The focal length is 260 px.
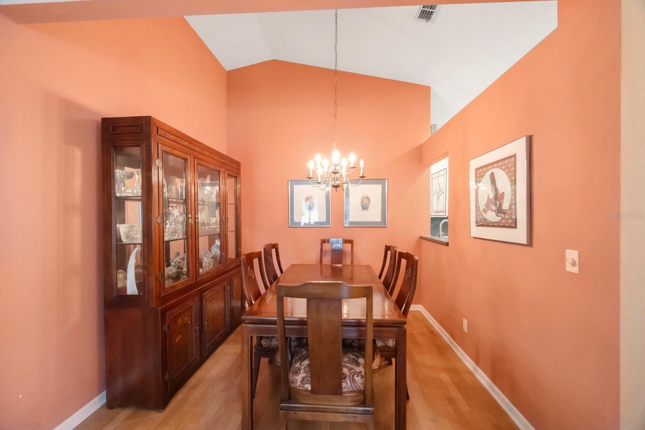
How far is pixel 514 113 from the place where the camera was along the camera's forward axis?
1.77m

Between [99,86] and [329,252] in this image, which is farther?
[329,252]

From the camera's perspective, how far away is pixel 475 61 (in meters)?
2.62

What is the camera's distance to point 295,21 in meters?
2.86

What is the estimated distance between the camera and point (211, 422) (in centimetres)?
176

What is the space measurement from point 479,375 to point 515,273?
103cm

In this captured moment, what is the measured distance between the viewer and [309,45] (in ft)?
10.7

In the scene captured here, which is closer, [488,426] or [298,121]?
[488,426]

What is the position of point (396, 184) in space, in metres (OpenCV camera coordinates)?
(1.05, -0.43, 3.71)

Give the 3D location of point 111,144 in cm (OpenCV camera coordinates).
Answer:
(-149, -49, 185)

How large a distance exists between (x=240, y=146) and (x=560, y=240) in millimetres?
3651

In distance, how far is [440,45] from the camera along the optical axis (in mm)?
2619

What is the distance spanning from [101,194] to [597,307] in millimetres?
3005

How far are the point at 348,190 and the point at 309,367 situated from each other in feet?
8.73

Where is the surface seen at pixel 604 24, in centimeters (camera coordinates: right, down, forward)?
(125, -85, 117)

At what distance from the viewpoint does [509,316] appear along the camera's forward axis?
1.85 metres

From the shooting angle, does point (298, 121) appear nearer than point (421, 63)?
No

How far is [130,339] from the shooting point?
6.11 ft

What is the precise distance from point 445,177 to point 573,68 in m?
2.04

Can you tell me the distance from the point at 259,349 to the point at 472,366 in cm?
185

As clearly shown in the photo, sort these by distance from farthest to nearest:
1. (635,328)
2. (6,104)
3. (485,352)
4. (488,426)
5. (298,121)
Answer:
(298,121) > (485,352) > (488,426) > (6,104) > (635,328)

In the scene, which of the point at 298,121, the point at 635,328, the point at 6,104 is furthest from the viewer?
the point at 298,121

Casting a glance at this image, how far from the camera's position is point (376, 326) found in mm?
1534
